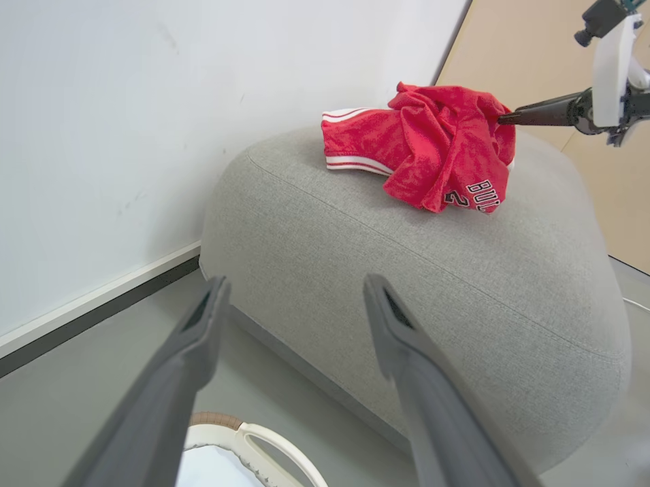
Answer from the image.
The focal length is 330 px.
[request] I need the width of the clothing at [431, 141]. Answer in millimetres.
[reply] 144 millimetres
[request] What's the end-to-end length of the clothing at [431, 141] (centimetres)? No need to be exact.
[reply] 23 centimetres
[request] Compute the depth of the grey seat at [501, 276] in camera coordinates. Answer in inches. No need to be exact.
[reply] 14 inches
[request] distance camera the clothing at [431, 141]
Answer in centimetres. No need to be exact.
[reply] 37 centimetres
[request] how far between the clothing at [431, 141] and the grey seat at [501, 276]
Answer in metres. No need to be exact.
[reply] 0.17 metres
